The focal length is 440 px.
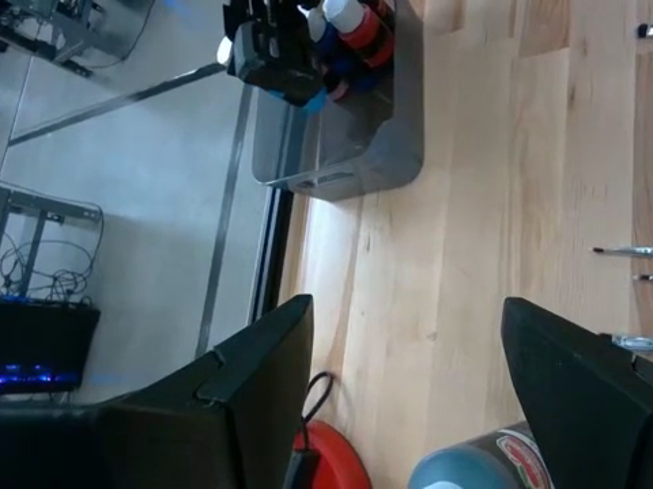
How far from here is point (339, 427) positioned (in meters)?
0.386

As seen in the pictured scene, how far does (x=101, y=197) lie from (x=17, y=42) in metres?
1.210

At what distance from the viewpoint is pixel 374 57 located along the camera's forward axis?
38.7 cm

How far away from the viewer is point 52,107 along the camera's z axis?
3.847 meters

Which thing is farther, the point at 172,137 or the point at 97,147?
the point at 97,147

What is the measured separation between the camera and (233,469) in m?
0.062

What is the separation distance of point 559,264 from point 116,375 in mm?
2422

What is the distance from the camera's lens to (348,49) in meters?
0.388

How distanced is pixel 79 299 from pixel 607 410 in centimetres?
299.7

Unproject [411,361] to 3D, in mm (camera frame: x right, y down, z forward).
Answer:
(70, 96, 354)

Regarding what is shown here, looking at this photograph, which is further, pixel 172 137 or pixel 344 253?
pixel 172 137

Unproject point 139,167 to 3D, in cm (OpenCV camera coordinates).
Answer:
(-106.4, -44.1, 264.4)

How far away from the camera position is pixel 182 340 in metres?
1.998

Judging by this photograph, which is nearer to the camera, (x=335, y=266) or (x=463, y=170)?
(x=463, y=170)

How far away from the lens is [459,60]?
385 mm

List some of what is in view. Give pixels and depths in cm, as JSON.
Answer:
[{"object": "grey bin", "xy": [338, 136], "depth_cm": 46.0}]

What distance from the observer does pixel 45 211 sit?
2701mm

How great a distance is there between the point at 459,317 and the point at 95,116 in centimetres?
348.1
